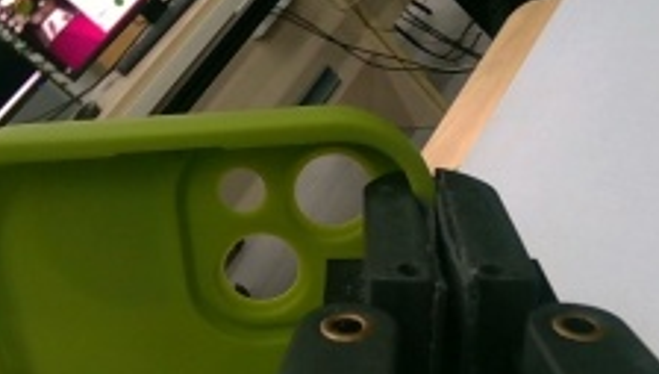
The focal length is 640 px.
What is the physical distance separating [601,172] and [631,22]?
160 mm

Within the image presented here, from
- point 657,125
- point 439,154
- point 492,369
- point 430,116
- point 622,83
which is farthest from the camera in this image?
point 430,116

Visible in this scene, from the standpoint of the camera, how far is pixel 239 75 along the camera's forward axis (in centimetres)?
156.6

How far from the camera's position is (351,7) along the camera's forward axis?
5.638 ft

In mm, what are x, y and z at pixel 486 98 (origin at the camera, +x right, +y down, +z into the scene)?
(155, -86, 620)

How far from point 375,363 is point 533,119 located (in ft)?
1.565

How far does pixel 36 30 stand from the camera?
1.686 meters

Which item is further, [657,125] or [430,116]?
[430,116]

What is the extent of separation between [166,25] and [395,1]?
630mm

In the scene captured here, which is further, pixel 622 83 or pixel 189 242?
pixel 622 83

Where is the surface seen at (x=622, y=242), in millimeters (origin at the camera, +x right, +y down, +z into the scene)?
(173, 33, 369)

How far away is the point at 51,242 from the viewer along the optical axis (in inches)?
4.46

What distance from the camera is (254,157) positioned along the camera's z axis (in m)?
0.116

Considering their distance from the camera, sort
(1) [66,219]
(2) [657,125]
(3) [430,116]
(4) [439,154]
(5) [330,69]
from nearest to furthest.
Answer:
(1) [66,219] < (2) [657,125] < (4) [439,154] < (5) [330,69] < (3) [430,116]

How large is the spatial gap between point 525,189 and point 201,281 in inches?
14.91

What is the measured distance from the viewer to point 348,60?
5.688 ft

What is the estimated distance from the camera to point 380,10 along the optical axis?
5.812ft

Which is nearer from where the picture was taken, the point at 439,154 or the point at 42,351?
the point at 42,351

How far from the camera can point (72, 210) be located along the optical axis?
0.366 ft

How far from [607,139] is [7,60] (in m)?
1.612

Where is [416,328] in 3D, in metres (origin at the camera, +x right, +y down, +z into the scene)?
(0.011, 0.018, 0.079)

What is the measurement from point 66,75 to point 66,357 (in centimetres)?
178.0

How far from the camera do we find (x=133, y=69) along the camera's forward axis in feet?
5.249
